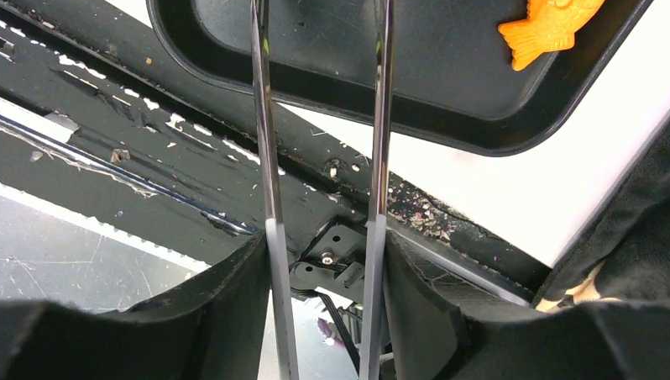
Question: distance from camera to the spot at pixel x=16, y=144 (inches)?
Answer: Roughly 9.2 in

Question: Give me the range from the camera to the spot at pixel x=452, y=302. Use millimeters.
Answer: Roughly 76 mm

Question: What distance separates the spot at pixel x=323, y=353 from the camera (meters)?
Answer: Roughly 0.388 m

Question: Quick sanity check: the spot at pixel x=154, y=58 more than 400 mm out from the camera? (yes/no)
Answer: No

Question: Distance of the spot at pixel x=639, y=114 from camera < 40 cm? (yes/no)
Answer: Yes

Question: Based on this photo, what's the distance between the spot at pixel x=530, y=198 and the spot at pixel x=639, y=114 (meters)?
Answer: Roughly 0.087 m

